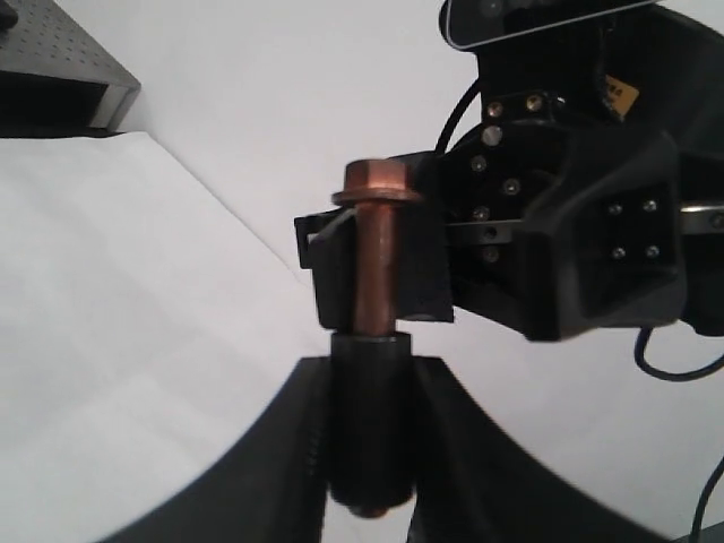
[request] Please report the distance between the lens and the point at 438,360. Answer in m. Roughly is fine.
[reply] The camera is 0.11 m from the point at 438,360.
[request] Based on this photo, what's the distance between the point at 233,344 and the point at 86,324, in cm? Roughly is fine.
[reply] About 15 cm apart.
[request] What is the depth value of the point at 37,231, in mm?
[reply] It's roughly 514 mm from the lens.
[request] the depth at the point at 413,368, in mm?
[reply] About 108 mm from the camera.
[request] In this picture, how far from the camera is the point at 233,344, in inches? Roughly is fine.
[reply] The depth is 23 in.
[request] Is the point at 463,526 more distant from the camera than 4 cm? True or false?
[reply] true
